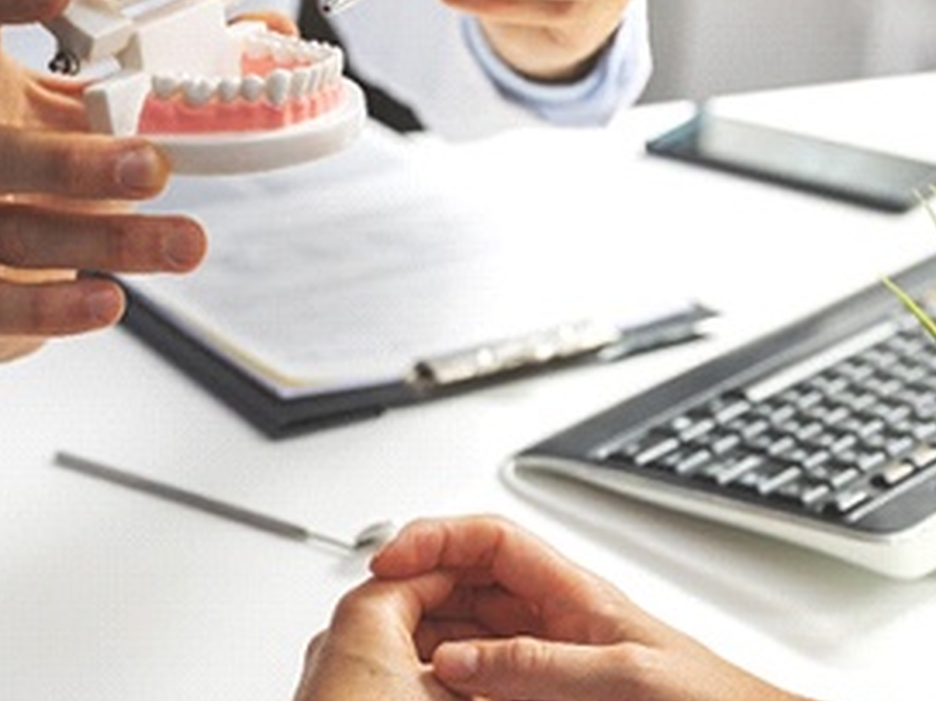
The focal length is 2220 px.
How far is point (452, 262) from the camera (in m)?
0.993
